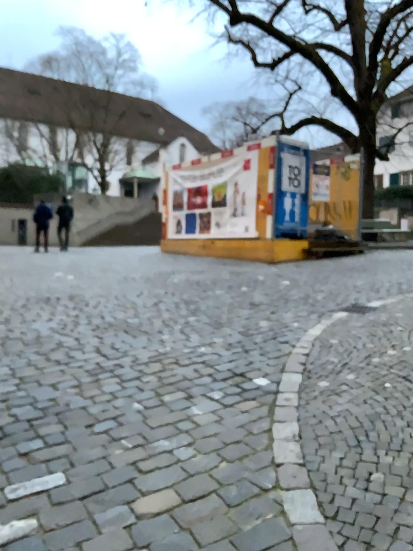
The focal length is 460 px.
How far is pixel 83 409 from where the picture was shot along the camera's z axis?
299 cm

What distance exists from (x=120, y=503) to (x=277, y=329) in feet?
10.0

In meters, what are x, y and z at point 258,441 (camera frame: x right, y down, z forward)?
(0.30, 0.97, 2.63)

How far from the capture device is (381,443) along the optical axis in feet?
8.30

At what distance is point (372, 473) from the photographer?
7.43 feet

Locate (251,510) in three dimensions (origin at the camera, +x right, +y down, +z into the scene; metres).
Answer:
(0.20, 1.05, 2.03)

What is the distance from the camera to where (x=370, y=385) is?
330 cm

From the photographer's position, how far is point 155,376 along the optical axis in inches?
141

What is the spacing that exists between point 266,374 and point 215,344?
0.87 m

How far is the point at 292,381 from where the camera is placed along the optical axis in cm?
347

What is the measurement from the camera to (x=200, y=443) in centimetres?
259

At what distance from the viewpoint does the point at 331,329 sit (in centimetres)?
475

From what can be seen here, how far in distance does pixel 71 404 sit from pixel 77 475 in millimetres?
859

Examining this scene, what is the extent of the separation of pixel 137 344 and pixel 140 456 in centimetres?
201

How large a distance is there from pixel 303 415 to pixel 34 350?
99.1 inches

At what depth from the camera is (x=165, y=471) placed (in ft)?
7.56

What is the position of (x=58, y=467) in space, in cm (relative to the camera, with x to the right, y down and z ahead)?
(-74, 99, 232)
